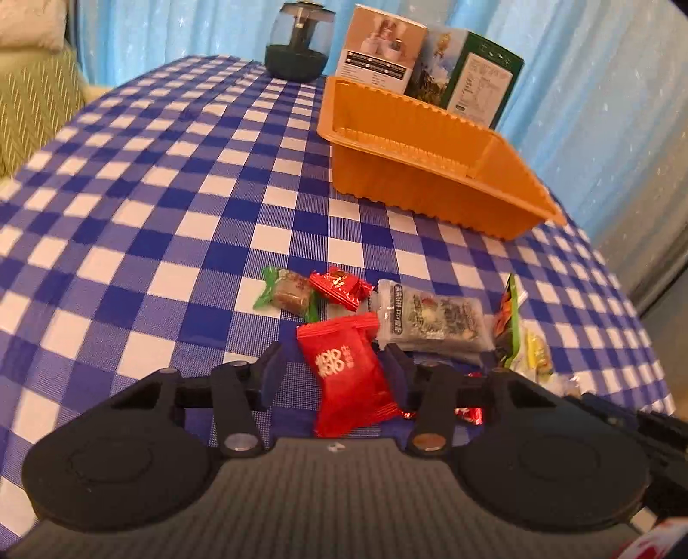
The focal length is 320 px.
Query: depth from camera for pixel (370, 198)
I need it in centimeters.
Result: Depth: 29.6 centimeters.
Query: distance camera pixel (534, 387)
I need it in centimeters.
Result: Its depth is about 7.6 centimeters.
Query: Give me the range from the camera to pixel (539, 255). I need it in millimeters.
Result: Its depth is about 334 millimeters.
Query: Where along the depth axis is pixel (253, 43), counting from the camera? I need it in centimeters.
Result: It's roughly 74.6 centimeters from the lens.
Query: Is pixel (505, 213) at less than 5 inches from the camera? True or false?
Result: False
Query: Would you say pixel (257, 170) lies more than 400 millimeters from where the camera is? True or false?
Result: False
